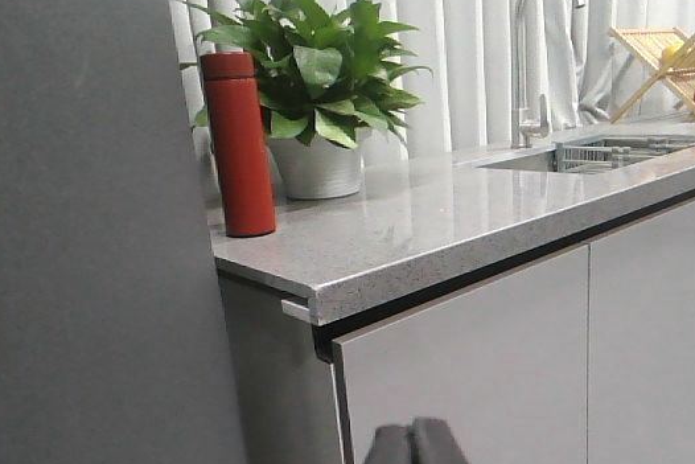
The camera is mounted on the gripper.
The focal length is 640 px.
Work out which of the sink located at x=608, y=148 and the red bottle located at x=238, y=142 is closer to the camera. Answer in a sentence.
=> Looking at the sink located at x=608, y=148 and the red bottle located at x=238, y=142, the camera sits closer to the red bottle.
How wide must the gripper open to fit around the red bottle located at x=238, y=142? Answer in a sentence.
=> To grasp the red bottle located at x=238, y=142, the gripper must open about 68 mm.
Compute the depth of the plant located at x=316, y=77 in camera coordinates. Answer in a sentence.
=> The camera sees the plant located at x=316, y=77 at a depth of 932 mm.
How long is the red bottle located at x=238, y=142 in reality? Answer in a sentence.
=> Physically, the red bottle located at x=238, y=142 is about 230 mm in length.
